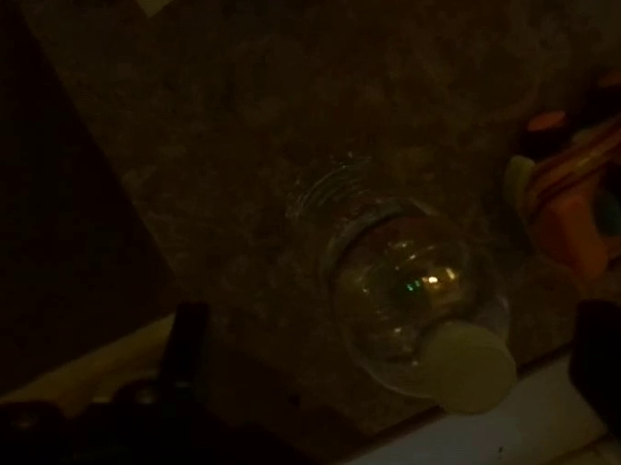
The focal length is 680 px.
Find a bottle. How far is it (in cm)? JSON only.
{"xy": [406, 280], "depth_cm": 23.7}
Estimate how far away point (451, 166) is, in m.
0.386
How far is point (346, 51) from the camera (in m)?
0.356
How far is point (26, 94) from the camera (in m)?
0.860
